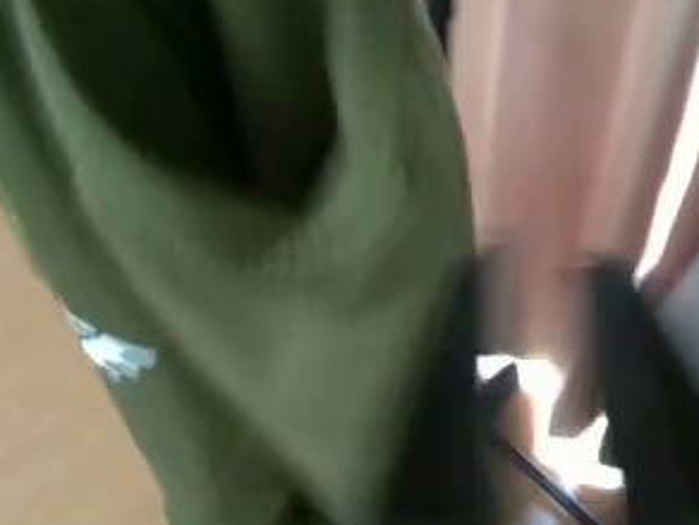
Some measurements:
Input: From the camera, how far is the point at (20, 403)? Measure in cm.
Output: about 131.4 centimetres
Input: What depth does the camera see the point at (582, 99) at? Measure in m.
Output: about 0.705 metres
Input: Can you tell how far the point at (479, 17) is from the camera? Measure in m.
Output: about 0.811 metres
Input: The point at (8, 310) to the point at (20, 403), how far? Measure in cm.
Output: about 19.6 centimetres
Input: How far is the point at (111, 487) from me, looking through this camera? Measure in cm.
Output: about 120.2 centimetres
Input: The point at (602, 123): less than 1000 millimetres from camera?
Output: yes
